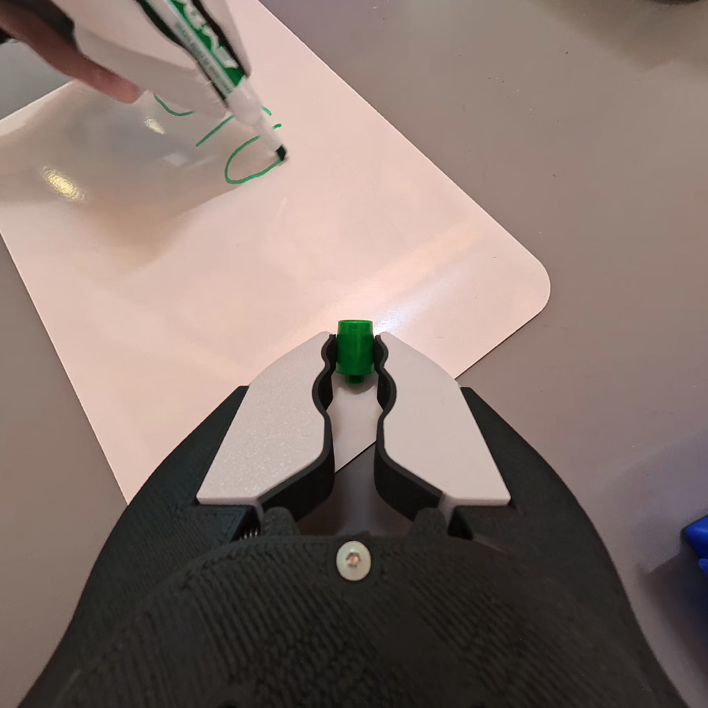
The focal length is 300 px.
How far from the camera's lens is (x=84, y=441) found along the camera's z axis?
0.477 ft

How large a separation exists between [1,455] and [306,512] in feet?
0.580

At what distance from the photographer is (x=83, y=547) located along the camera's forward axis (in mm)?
133

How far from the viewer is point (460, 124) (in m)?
0.183

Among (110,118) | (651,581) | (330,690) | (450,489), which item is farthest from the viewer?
(110,118)

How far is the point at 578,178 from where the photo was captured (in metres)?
0.168

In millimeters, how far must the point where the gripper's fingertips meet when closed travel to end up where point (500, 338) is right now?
72

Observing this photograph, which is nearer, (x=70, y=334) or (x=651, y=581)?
(x=651, y=581)

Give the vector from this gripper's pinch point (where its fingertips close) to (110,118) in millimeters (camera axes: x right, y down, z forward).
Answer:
(-165, -151, 55)

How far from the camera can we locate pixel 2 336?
0.163 metres

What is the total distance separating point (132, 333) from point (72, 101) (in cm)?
18.8

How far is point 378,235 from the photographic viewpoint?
0.542ft

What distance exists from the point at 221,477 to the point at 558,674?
65mm

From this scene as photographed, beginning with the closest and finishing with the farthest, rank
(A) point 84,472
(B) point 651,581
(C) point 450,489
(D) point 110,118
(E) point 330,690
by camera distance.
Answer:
(E) point 330,690 → (C) point 450,489 → (B) point 651,581 → (A) point 84,472 → (D) point 110,118

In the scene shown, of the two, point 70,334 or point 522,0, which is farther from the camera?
point 522,0

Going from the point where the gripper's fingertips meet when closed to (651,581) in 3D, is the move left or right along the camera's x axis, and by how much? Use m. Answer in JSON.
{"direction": "right", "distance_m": 0.118}

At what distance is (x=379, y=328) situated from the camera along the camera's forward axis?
151mm

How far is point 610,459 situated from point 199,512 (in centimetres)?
16.0

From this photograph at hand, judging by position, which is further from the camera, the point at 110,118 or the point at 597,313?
the point at 110,118

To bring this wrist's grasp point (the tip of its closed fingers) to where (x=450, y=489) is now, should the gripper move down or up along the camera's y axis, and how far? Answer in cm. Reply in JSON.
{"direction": "down", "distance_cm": 3.7}

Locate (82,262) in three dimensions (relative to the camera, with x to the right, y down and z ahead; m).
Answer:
(-0.157, -0.053, 0.172)

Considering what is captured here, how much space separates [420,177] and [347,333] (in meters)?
0.113

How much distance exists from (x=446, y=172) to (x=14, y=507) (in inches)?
11.05

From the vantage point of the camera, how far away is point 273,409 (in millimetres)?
86

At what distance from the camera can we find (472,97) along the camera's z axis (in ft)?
0.615

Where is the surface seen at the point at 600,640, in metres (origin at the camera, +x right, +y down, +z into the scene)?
(0.035, 0.041, 0.042)

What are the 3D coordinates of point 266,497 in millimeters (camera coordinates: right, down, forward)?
(-19, 31, 64)
